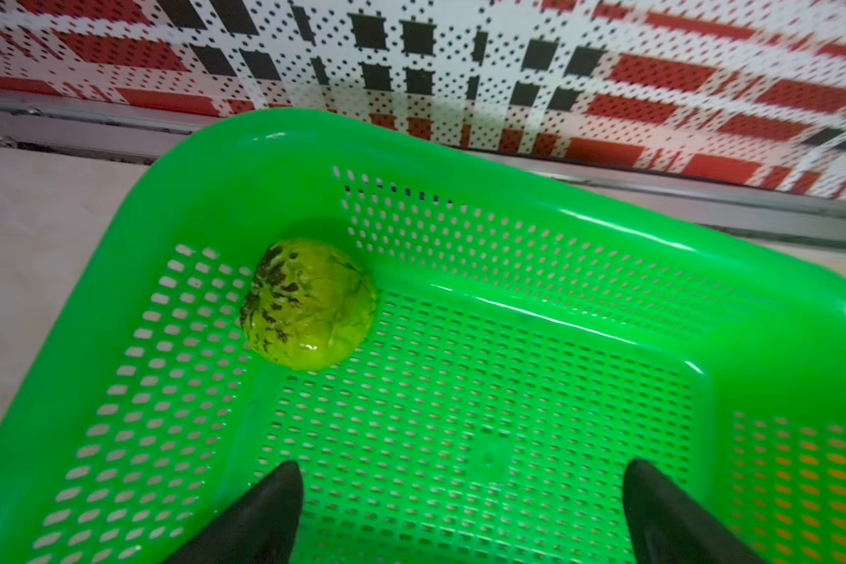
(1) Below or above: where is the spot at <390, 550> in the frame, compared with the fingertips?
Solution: Below
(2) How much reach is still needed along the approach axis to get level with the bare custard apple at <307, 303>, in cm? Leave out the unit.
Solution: 8.1
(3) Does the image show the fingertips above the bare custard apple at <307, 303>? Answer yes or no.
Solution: No
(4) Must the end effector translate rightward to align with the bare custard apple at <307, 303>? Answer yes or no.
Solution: No
